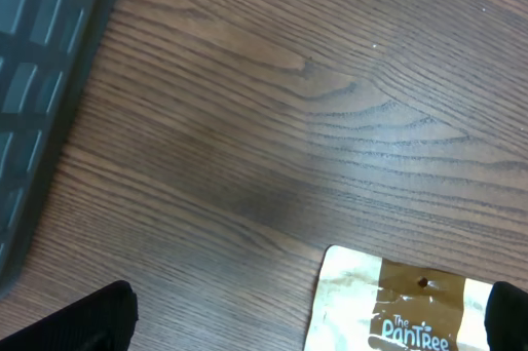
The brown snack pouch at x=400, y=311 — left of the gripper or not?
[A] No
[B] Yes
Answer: [A] No
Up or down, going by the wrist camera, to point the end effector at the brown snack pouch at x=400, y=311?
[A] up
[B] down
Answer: [B] down
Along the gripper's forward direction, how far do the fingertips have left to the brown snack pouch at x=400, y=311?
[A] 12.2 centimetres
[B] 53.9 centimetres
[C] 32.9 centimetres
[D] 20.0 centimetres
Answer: [A] 12.2 centimetres
